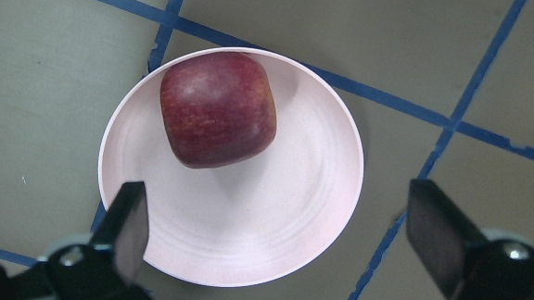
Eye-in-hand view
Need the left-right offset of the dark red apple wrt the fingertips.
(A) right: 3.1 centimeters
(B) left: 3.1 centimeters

(B)

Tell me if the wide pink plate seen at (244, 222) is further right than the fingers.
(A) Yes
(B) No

(B)

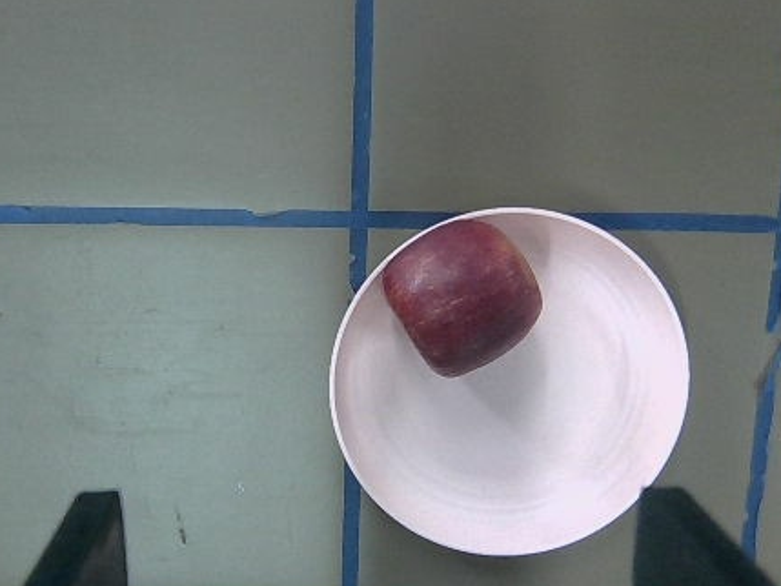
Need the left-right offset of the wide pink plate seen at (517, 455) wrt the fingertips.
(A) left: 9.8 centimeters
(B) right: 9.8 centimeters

(B)

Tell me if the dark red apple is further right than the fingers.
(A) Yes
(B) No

(A)

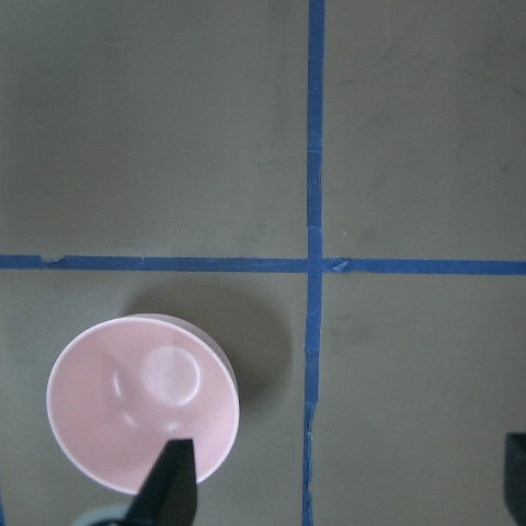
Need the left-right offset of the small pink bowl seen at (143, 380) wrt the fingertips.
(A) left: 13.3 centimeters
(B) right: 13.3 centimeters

(A)

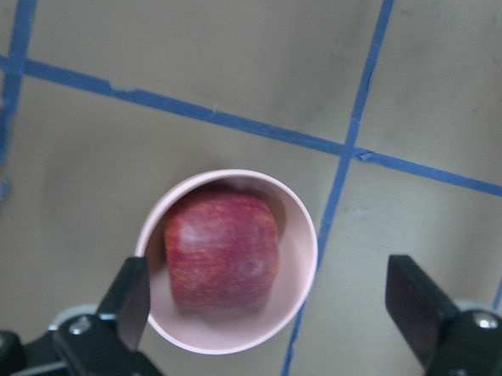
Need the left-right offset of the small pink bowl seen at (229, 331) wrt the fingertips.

Left: 1.9 centimeters.

